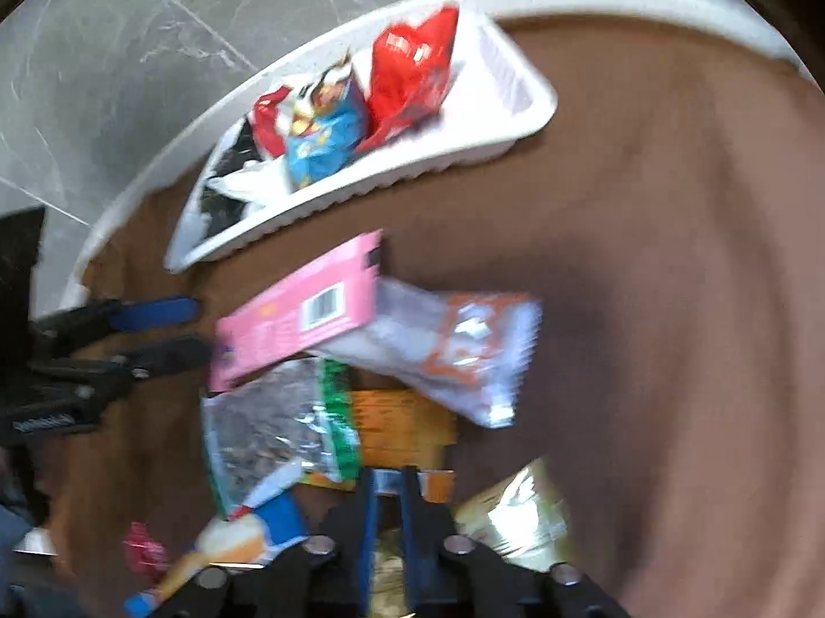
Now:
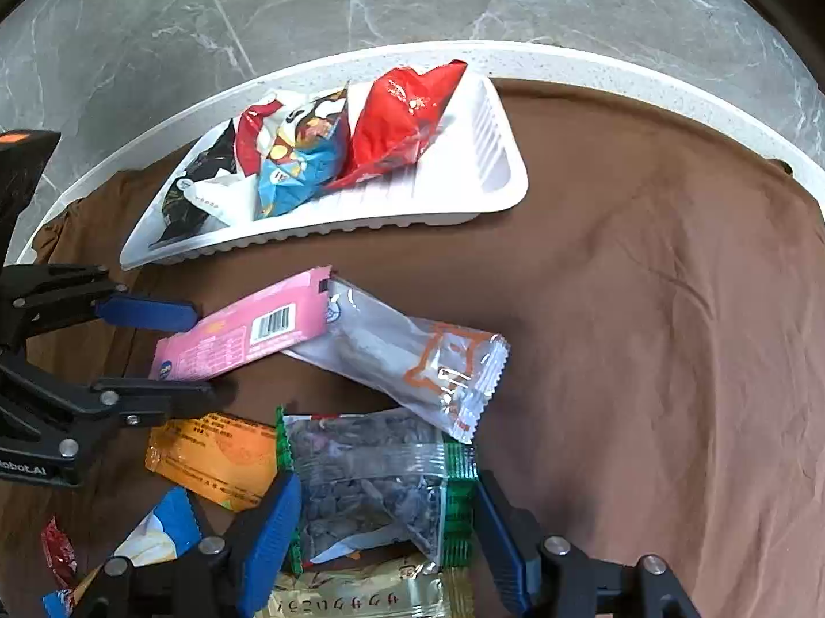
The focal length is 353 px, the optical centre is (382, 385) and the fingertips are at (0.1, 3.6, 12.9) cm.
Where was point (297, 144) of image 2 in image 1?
[316, 113]
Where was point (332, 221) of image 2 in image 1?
[368, 177]
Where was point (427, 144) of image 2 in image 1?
[446, 89]
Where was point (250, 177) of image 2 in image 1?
[278, 159]
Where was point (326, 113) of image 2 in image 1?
[335, 80]
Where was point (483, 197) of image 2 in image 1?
[513, 122]
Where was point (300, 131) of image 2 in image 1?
[315, 101]
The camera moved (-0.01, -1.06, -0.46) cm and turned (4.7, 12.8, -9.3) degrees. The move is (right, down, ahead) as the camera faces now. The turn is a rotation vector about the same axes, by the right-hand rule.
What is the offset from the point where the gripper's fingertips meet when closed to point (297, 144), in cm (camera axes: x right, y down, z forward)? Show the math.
In image 1: (316, 113)
Lens distortion: too large to triangulate
Depth ≈ 14.9 cm
Right of the camera ≈ -4.4 cm
Down from the camera ≈ -12.6 cm
Offset = (right, down, depth) - fingertips = (-4.4, -12.6, 14.9) - (0.1, 3.6, 12.9) = (-4.5, -16.2, 2.0) cm
Would closing now pinch that exact spot? no
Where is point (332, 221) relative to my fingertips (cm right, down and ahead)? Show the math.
In image 1: (368, 177)
Lens distortion: too large to triangulate
Depth ≈ 15.0 cm
Right of the camera ≈ -2.3 cm
Down from the camera ≈ -7.6 cm
Offset = (right, down, depth) - fingertips = (-2.3, -7.6, 15.0) - (0.1, 3.6, 12.9) = (-2.4, -11.2, 2.1) cm
Would closing now pinch that exact spot? no
